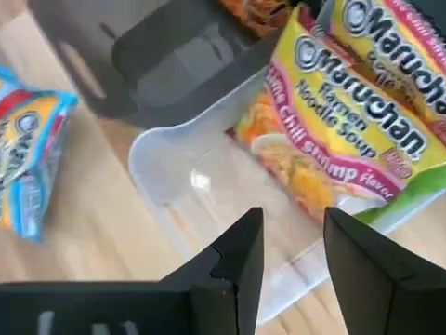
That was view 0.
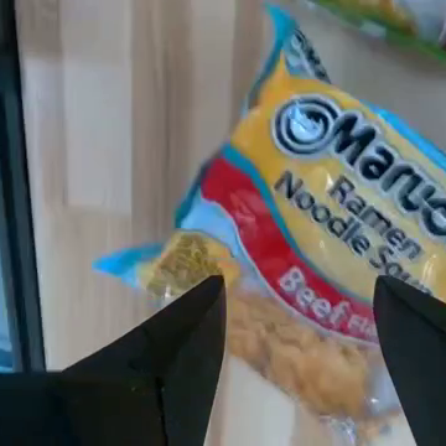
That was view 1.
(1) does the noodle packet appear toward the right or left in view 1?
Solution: right
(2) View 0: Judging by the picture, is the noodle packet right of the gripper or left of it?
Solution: left
